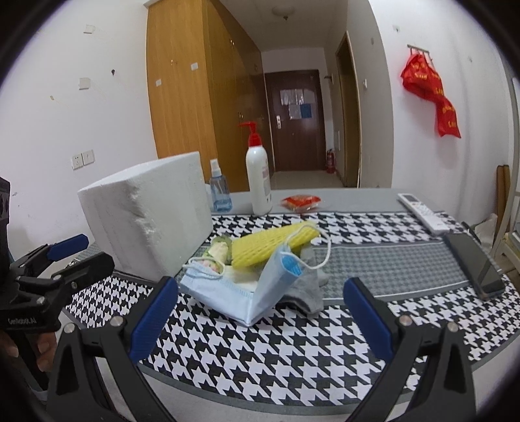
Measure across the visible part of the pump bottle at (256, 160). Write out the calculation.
Physical span: about 20.1 cm
Endpoints: (251, 121), (263, 215)
Span in pixels = sqrt((263 - 251)^2 + (215 - 121)^2) = 95 px
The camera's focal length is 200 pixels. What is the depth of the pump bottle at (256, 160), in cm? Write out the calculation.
Distance from the camera = focal length * physical span / span in pixels = 200 * 20.1 / 95 = 42.3 cm
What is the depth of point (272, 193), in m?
0.552
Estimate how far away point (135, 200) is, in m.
0.203
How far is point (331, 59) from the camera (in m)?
2.227
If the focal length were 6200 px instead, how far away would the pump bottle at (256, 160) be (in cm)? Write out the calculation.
Distance from the camera = focal length * physical span / span in pixels = 6200 * 20.1 / 95 = 1311.8 cm
